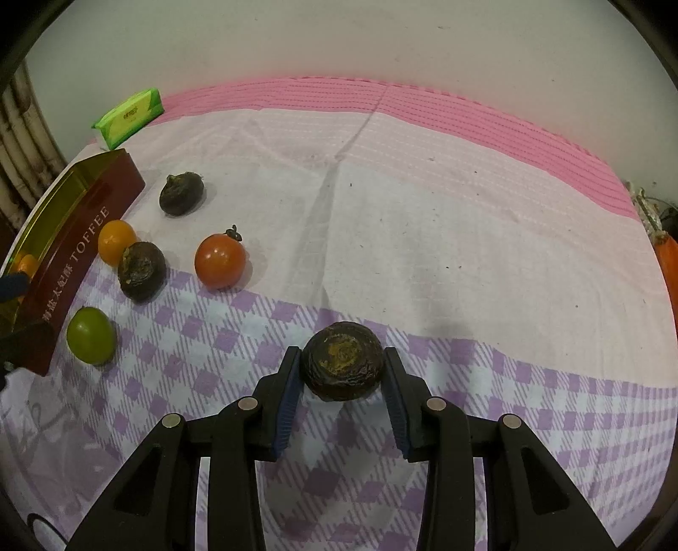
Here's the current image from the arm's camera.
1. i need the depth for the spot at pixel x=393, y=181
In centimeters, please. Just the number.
19.2
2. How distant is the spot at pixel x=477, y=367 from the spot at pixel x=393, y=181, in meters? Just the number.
0.148
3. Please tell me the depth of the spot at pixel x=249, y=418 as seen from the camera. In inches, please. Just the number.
2.8
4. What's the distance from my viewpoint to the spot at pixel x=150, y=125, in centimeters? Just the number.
30.8
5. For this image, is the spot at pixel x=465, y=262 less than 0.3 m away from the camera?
Yes.
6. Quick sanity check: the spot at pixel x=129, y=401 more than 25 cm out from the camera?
No.
